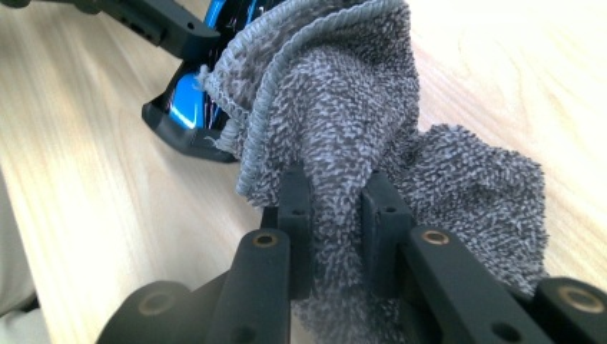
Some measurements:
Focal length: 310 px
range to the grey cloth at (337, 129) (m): 0.079
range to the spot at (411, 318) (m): 0.065
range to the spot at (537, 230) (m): 0.090
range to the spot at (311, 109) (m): 0.082
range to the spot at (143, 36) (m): 0.128
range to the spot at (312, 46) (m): 0.086
